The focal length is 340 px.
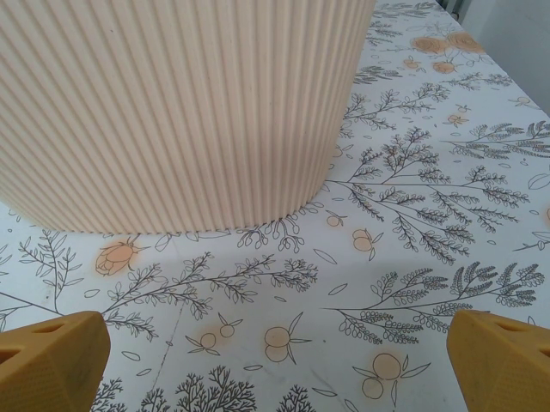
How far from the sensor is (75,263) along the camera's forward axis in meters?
0.172

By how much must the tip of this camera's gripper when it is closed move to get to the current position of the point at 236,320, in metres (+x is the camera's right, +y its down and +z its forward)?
(-0.018, 0.019, 0.061)

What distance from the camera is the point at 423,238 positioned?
18.1cm

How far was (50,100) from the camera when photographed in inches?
4.40

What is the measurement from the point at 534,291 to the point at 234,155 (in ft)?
0.516

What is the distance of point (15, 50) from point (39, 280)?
11.5 cm

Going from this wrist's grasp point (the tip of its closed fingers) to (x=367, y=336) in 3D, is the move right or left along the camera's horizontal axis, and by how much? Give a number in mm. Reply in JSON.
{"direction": "right", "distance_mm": 40}

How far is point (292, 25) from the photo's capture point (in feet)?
0.328

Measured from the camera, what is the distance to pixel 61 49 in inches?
3.85

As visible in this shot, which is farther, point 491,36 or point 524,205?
point 491,36

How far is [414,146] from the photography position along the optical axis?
225 millimetres

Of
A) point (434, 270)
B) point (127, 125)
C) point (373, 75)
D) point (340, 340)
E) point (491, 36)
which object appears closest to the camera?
point (127, 125)

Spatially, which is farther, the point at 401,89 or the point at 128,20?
the point at 401,89

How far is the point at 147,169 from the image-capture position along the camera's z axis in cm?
13.9

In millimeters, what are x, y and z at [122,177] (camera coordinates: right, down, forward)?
(-65, -12, 142)

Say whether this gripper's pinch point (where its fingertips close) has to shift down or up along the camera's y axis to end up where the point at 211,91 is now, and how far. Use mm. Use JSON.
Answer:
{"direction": "up", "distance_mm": 73}

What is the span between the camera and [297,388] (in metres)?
0.137

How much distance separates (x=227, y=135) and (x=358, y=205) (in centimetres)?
9.7

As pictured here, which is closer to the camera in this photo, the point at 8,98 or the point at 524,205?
the point at 8,98

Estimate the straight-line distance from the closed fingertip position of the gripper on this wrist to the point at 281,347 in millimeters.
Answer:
60

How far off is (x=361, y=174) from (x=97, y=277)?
15.8 centimetres

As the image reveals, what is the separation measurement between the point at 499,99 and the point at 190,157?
0.247 m

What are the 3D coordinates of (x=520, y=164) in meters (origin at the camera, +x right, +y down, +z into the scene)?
(0.157, -0.026, 0.215)

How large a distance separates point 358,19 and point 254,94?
0.043m

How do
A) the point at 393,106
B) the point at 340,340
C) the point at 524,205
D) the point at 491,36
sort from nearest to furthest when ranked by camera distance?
the point at 340,340
the point at 524,205
the point at 393,106
the point at 491,36

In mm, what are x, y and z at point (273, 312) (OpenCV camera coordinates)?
(-1, 50, 157)

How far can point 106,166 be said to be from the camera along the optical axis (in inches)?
5.41
